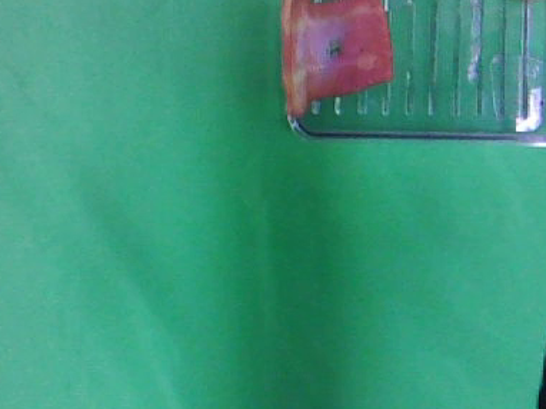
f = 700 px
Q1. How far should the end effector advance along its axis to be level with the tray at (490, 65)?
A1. 22.9 cm

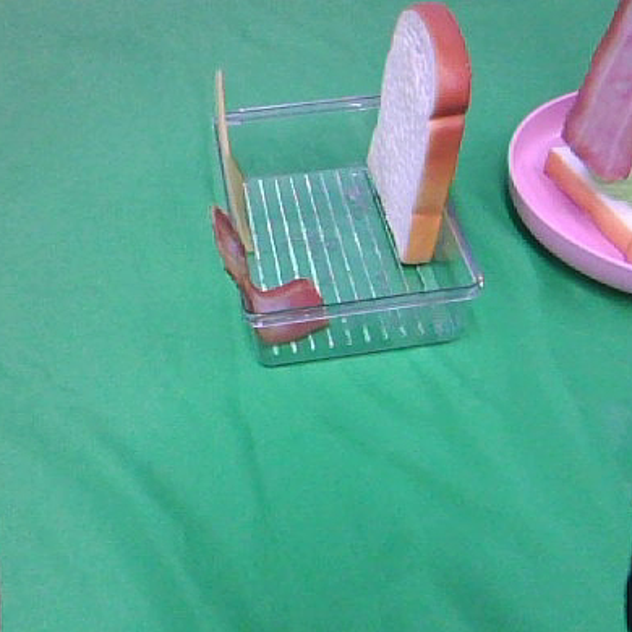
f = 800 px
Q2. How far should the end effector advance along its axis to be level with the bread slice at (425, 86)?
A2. 36.4 cm

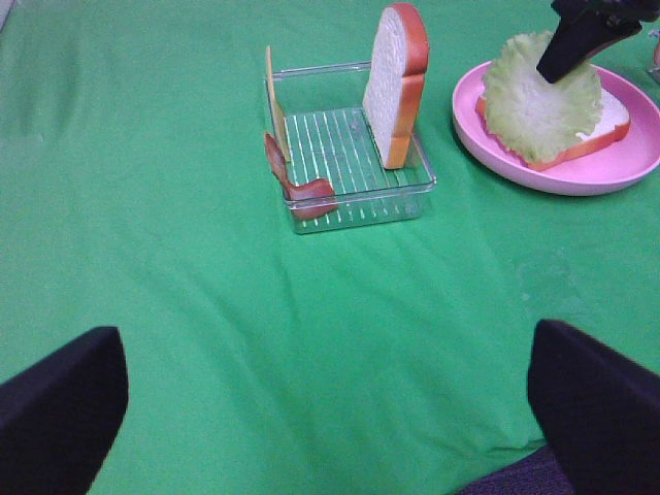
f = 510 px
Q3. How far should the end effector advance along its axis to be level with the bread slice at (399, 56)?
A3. 36.4 cm

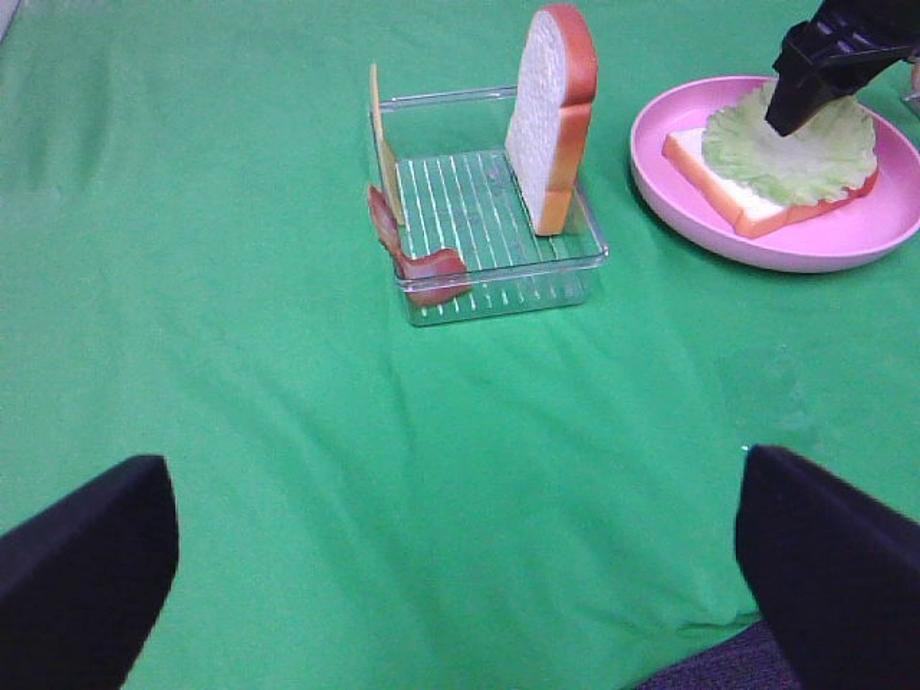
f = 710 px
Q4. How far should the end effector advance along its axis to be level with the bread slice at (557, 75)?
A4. 36.4 cm

